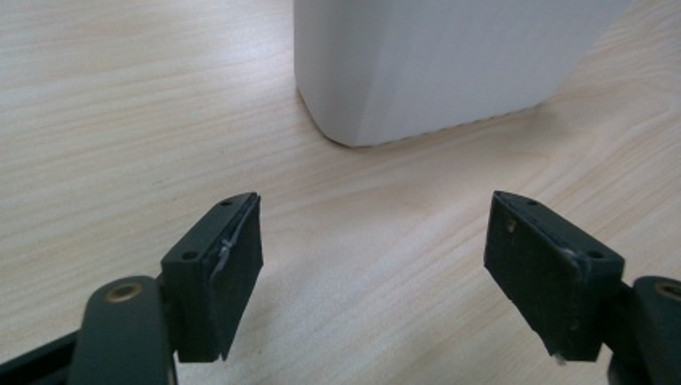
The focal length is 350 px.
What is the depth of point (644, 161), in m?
0.20
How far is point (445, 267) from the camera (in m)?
0.14
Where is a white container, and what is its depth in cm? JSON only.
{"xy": [415, 68], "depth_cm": 13.1}
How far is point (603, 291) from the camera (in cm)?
6.5
